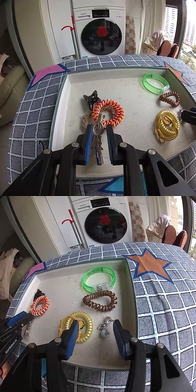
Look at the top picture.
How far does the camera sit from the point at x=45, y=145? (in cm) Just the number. 13.2
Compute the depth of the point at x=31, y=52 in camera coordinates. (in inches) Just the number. 24.9
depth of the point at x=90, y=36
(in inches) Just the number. 35.7
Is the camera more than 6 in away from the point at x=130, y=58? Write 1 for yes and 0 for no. 1
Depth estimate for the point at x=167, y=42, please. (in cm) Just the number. 52.1
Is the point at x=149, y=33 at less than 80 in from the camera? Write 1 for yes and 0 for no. 1
